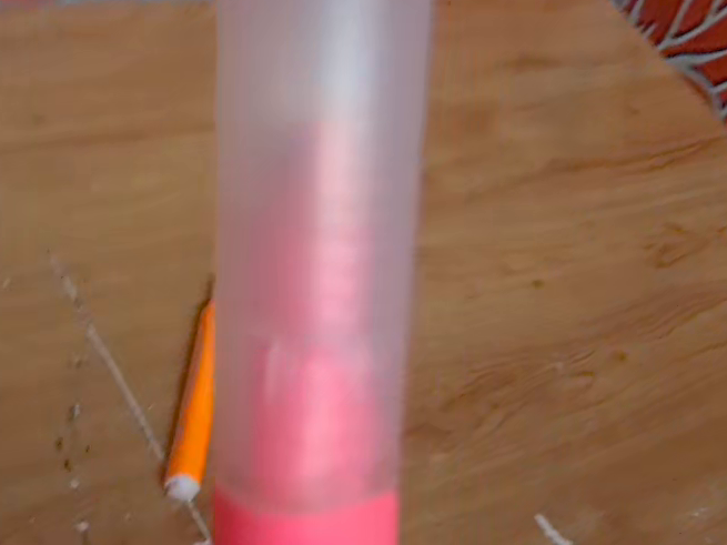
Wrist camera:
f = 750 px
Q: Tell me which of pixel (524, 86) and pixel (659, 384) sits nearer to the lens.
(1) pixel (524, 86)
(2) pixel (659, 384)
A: 2
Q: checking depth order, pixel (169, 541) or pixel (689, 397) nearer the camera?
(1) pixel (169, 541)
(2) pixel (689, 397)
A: 1
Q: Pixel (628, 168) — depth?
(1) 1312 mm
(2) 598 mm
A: 2
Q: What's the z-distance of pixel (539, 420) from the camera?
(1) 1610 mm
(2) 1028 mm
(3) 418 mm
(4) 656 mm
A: 3
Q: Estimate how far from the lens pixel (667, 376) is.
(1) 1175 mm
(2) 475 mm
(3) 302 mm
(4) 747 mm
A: 2
